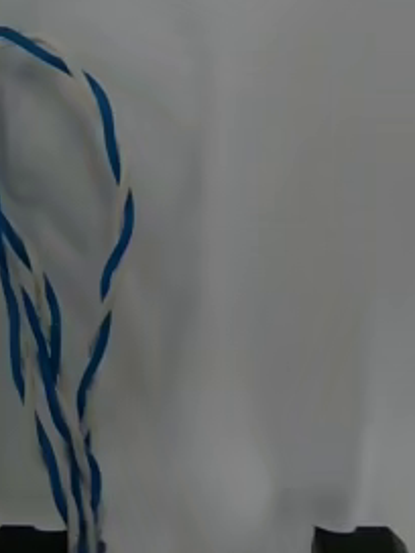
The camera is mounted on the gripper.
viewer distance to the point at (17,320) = 10.5 centimetres.
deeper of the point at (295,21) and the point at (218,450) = The point at (218,450).
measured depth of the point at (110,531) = 12.0 centimetres.
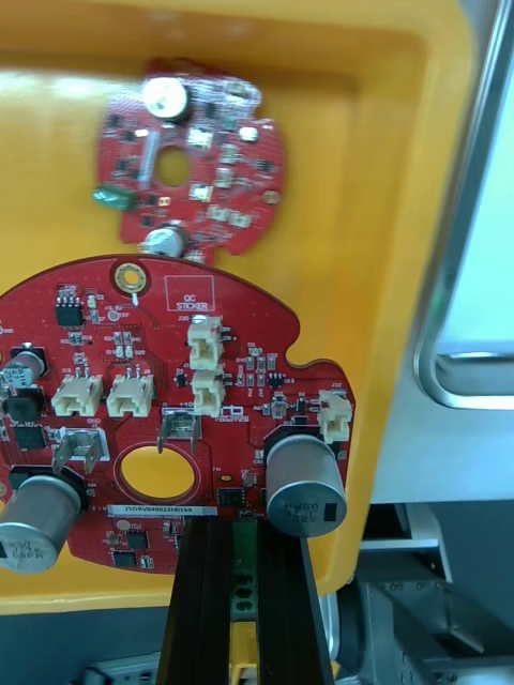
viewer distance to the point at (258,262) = 23.2 centimetres.
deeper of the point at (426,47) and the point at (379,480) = The point at (379,480).
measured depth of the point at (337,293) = 23.4 centimetres.
